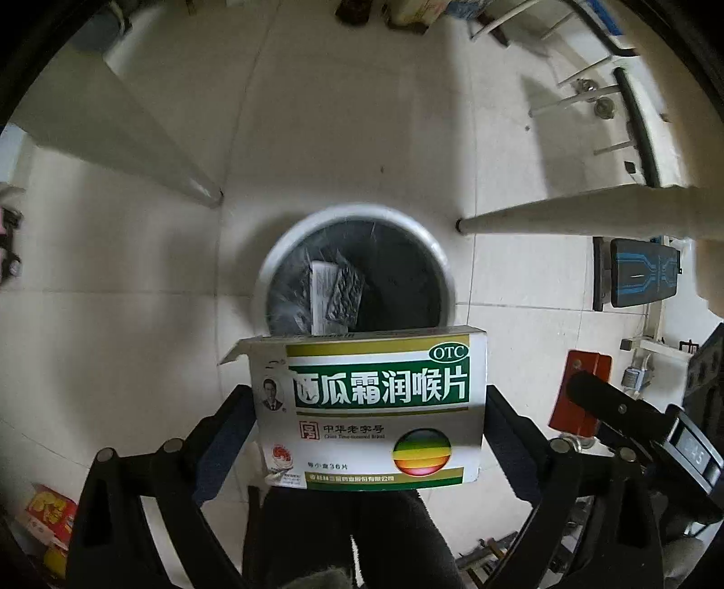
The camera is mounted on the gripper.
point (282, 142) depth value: 480 mm.
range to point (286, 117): 471 mm.
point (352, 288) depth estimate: 495 mm.
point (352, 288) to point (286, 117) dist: 394 mm.
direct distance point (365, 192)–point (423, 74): 397 mm.
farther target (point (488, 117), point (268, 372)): Point (488, 117).
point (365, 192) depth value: 539 mm.
